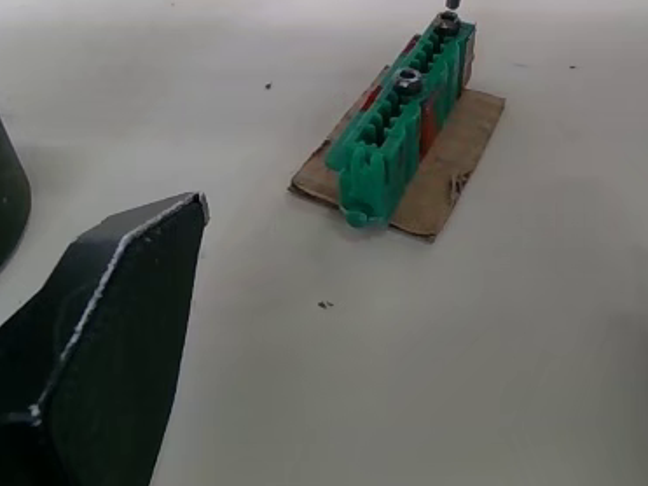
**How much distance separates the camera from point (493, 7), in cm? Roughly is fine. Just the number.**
16

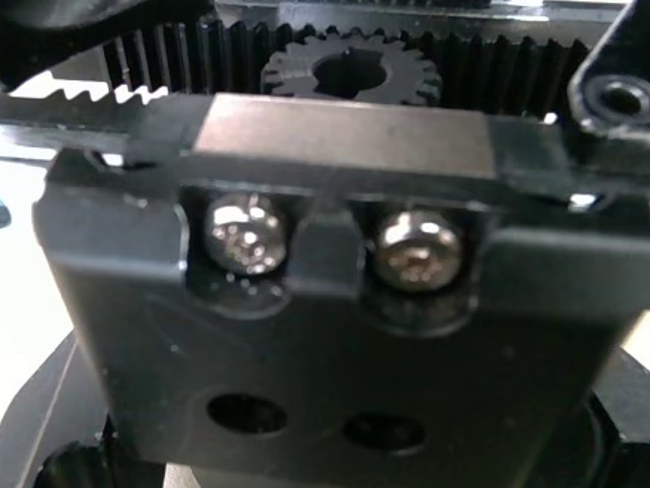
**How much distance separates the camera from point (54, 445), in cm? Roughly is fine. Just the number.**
6

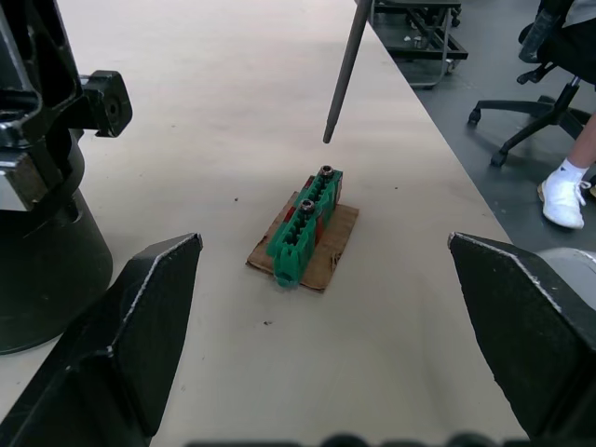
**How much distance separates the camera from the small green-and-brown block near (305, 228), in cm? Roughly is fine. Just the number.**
12

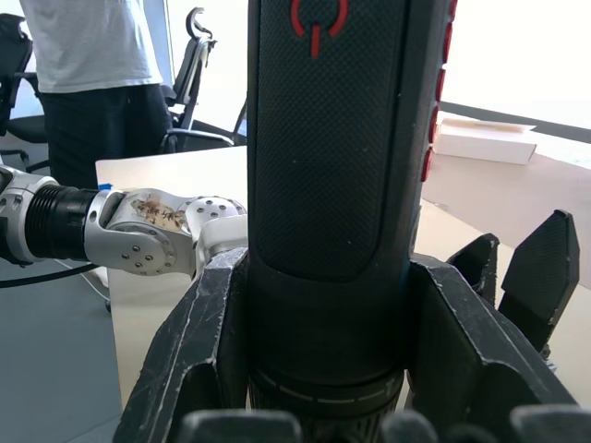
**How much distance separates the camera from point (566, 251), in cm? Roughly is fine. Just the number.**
16

